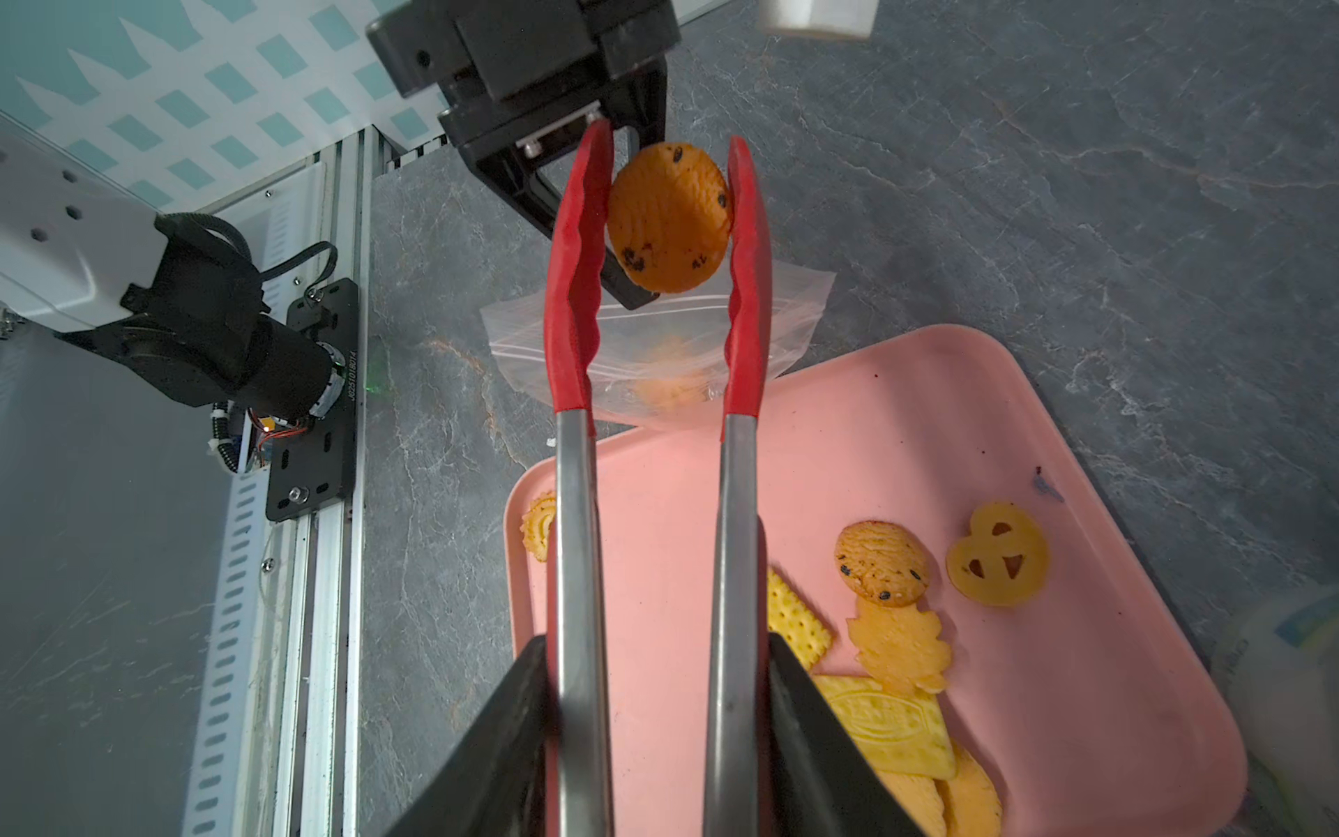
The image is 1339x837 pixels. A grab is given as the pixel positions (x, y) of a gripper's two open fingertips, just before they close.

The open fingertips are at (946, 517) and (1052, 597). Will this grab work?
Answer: Yes

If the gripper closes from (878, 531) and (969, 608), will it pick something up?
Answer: No

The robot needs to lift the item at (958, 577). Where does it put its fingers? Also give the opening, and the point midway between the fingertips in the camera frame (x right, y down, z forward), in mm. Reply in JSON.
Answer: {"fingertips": [[937, 516], [1063, 601]], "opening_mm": 60, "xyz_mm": [166, 69, 231]}

